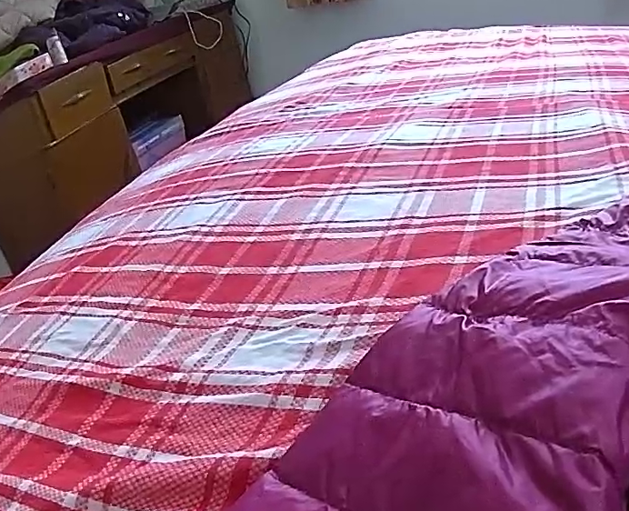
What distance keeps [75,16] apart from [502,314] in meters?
2.029

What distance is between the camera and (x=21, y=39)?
5.487 feet

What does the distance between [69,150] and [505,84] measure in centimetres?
136.1

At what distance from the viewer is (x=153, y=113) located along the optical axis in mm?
2154

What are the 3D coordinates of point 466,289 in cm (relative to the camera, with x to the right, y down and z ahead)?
(6.4, 1.4, 23.2)

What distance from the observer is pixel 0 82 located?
4.802 ft

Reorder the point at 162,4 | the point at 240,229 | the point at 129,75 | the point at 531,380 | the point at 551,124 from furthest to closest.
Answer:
the point at 162,4
the point at 129,75
the point at 551,124
the point at 240,229
the point at 531,380

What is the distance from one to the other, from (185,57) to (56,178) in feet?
2.589

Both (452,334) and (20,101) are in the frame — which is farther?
(20,101)

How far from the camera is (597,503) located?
13.2 centimetres

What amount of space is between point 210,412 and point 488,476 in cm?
15.8

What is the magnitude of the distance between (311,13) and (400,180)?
2.024m

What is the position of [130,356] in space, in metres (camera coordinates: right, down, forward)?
(-0.117, 0.058, 0.334)

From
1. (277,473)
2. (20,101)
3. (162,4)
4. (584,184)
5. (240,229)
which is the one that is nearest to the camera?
(277,473)

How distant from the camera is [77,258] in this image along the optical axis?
509 mm

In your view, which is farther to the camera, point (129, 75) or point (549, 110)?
point (129, 75)

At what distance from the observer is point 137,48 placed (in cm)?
186.7

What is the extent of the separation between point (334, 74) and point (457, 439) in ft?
3.043

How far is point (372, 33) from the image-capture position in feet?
7.165

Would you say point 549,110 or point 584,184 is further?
point 549,110

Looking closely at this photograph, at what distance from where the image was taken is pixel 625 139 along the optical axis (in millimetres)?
438

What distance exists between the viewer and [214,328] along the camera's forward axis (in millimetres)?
339

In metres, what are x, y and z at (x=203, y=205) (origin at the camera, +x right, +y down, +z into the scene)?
(-0.105, -0.049, 0.522)
